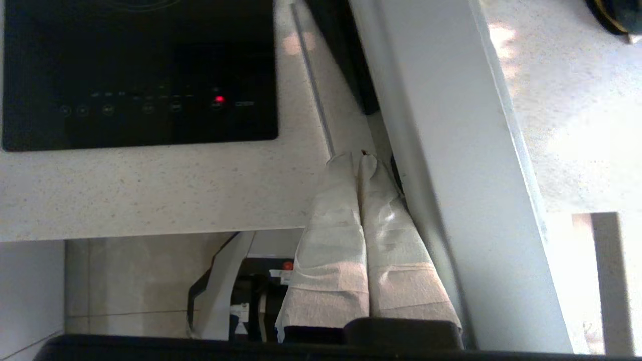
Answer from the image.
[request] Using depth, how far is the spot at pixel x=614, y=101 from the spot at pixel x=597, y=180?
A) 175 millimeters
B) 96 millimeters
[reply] B
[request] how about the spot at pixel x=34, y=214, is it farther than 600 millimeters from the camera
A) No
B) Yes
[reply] A
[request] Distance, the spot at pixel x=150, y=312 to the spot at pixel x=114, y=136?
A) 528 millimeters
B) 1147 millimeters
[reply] B
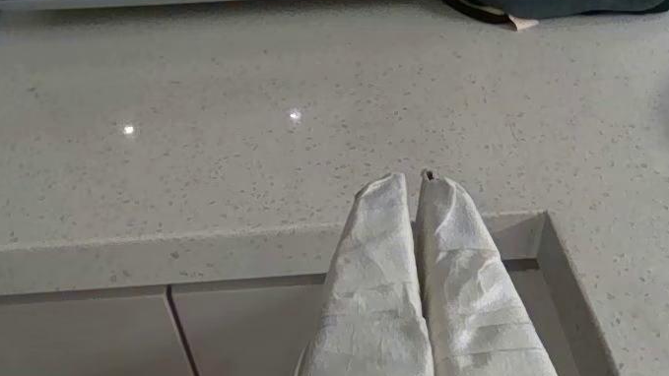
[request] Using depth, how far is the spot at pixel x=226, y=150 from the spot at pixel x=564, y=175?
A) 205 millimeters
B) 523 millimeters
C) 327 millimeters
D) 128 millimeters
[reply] A
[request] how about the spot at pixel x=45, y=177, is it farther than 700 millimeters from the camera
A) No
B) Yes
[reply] A
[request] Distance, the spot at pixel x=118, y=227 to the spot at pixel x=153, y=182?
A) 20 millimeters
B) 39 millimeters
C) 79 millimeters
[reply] B
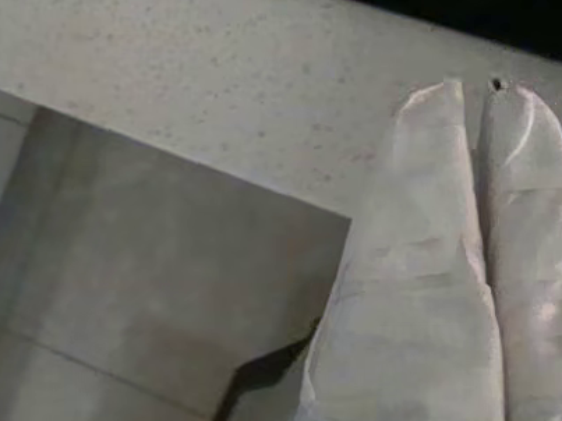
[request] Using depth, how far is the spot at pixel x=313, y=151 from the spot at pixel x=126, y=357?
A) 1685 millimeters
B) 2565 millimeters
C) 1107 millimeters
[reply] C
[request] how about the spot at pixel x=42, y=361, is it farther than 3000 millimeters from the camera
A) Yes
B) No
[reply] B
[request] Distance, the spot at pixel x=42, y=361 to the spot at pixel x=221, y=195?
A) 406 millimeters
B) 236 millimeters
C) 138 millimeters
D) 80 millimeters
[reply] A
